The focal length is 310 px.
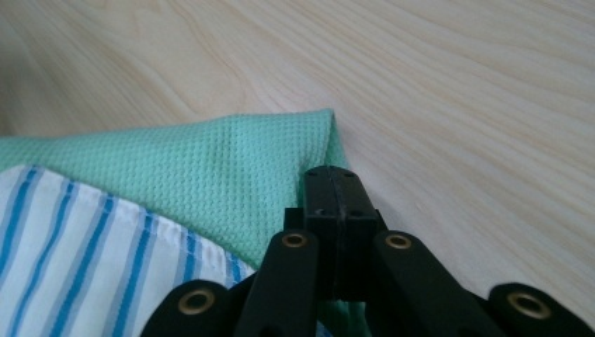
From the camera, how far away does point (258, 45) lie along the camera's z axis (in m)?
0.161

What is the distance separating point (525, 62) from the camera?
0.142 metres

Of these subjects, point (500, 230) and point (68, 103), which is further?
point (68, 103)

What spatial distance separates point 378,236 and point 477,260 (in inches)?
2.34

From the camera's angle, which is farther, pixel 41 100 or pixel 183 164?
pixel 41 100

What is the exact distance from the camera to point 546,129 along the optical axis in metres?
0.126

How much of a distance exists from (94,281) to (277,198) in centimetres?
6.1

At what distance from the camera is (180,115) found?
0.478ft

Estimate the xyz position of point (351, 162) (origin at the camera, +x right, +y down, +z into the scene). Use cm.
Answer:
(2.3, -0.3, 12.5)

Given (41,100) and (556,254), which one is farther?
(41,100)

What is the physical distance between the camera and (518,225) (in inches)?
4.35

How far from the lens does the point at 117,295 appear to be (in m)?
0.087

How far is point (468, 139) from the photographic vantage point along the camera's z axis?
0.417ft

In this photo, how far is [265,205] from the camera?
9.6 centimetres

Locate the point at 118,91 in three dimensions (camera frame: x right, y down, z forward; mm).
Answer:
(-91, -40, 156)

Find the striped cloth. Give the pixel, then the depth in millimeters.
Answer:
(77,246), 94 millimeters

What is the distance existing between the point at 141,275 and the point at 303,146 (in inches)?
2.50

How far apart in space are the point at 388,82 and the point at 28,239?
0.152 m
